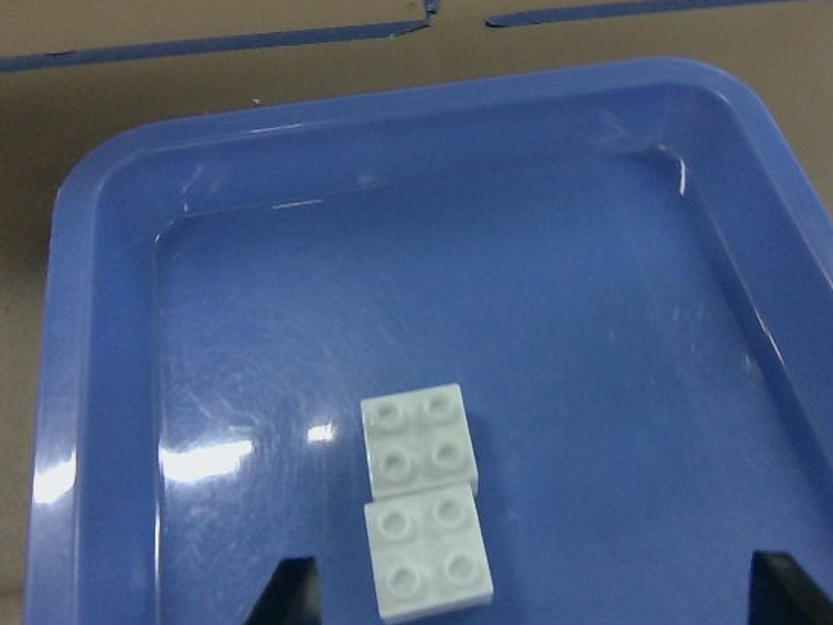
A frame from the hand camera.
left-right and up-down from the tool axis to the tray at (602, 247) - right 3.7 centimeters and up 7.1 centimeters
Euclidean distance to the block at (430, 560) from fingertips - 4.9 centimeters
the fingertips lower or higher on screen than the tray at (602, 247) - lower
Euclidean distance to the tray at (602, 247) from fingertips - 15.2 centimeters
